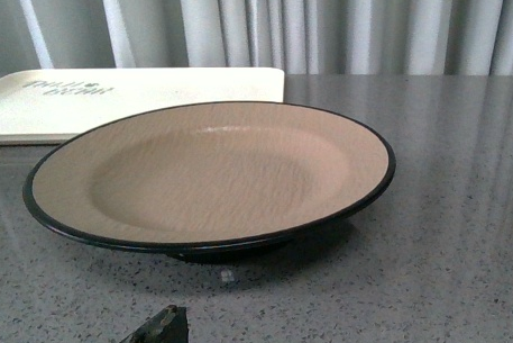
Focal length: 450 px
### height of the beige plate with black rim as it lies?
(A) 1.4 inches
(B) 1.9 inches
(B) 1.9 inches

